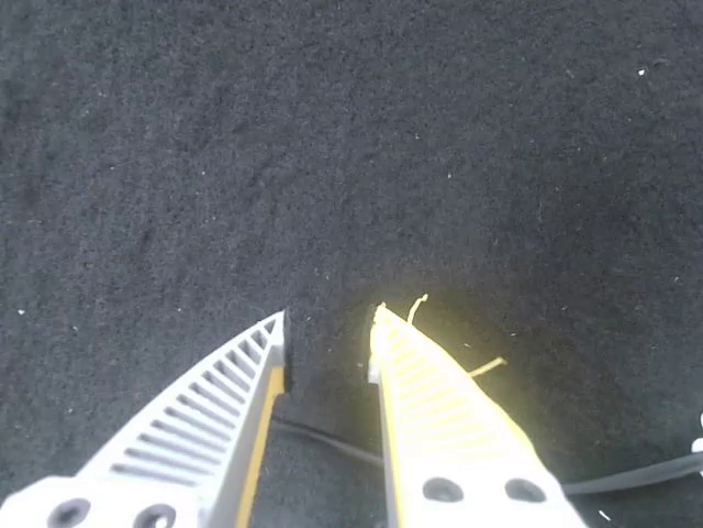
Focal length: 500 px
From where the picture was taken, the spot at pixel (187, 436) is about nine centimetres away.
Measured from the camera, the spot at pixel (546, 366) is sixteen centimetres away.
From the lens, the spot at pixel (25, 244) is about seventeen centimetres away.
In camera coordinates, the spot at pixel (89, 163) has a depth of eighteen centimetres.
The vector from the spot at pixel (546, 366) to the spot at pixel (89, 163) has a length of seventeen centimetres.
